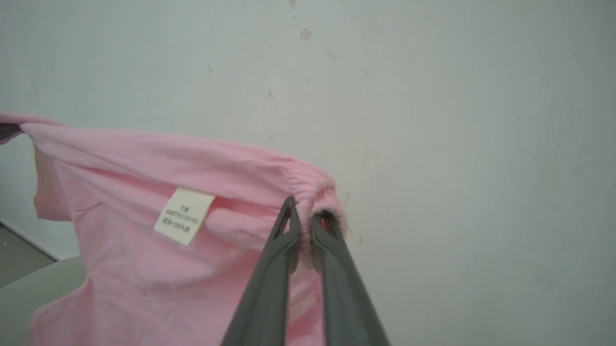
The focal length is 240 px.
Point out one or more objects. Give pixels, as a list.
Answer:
- white tag (184,215)

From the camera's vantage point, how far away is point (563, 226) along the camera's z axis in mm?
275

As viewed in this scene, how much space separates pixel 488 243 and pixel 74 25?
895 mm

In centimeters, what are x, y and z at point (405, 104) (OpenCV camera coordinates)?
(12.9, -8.9, 30.7)

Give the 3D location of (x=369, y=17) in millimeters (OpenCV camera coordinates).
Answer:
(80, -195, 293)

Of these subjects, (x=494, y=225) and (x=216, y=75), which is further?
(x=216, y=75)

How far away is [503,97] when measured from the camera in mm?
267

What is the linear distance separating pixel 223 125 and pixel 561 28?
1.508ft

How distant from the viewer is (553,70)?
241 millimetres

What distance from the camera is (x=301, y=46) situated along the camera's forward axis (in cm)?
33.9

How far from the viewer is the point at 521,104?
262 millimetres

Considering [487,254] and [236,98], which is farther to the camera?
[236,98]

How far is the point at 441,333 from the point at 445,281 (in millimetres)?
109

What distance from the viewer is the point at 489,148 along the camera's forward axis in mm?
283

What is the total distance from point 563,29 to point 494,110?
100 mm

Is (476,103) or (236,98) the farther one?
(236,98)

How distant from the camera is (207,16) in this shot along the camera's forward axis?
377mm

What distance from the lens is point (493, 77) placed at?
10.45 inches
